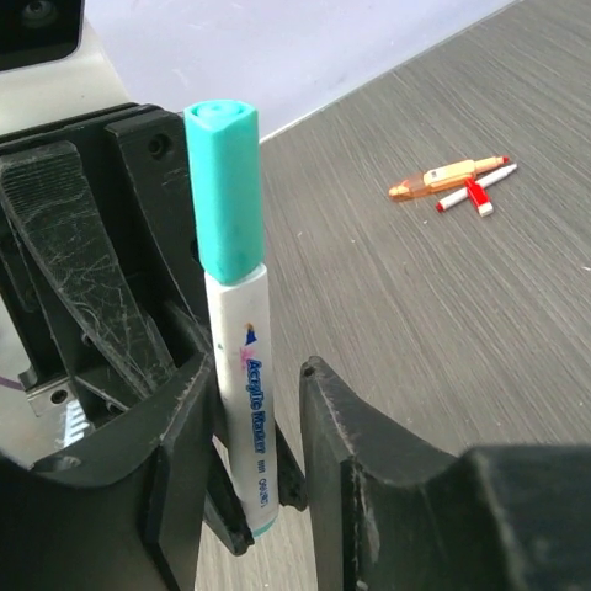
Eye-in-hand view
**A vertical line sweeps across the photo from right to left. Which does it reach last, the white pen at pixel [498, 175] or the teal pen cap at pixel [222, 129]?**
the teal pen cap

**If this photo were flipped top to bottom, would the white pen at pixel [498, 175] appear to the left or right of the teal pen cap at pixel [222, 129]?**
right

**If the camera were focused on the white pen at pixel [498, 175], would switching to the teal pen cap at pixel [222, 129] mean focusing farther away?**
no

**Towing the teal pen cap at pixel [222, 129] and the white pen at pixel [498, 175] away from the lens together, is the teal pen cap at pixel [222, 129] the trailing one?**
yes

